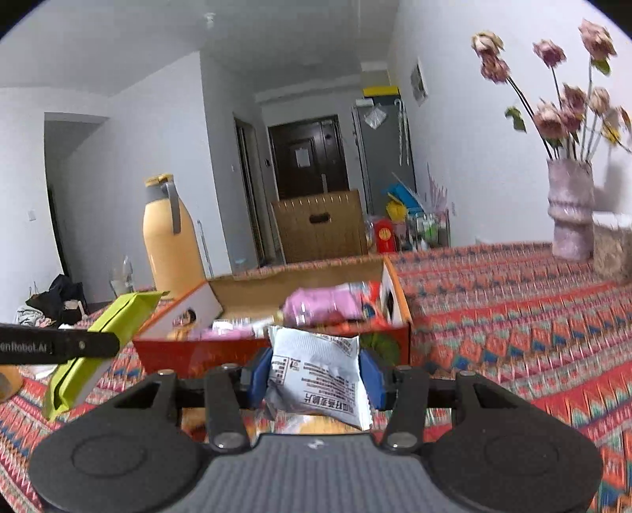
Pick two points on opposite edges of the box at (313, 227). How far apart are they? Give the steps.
Physical size ≈ 36.6 cm
Endpoints: (279, 232), (363, 221)
Apparent size = √((363 - 279)² + (232 - 221)²) = 85 px
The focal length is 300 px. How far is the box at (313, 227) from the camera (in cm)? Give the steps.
Distance from the camera = focal length · physical size / apparent size = 300 · 36.6 / 85 = 129.2 cm
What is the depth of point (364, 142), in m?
2.751
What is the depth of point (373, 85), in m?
3.047
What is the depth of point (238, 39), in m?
2.129
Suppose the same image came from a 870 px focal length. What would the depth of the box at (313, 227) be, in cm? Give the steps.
Distance from the camera = focal length · physical size / apparent size = 870 · 36.6 / 85 = 374.6 cm
